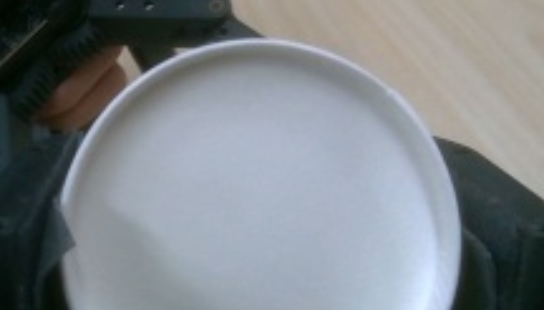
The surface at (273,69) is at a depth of 86 millimetres.
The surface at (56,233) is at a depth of 76 millimetres.
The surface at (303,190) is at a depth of 86 millimetres.
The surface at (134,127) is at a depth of 84 millimetres.
